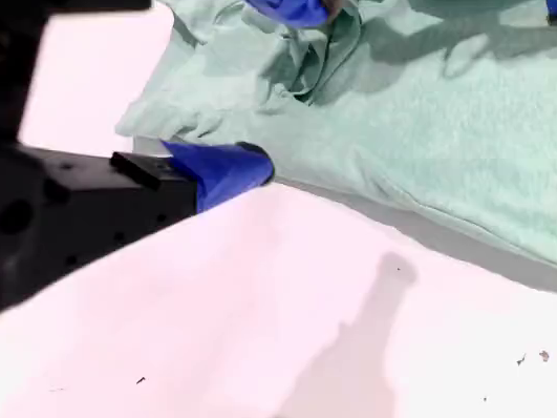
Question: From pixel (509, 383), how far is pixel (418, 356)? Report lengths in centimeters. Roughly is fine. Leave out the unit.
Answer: 3

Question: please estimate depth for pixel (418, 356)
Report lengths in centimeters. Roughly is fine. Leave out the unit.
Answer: 15

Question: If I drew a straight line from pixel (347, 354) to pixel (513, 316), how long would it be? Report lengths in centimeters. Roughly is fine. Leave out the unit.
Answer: 6

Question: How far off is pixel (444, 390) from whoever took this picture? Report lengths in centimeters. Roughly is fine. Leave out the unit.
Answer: 14

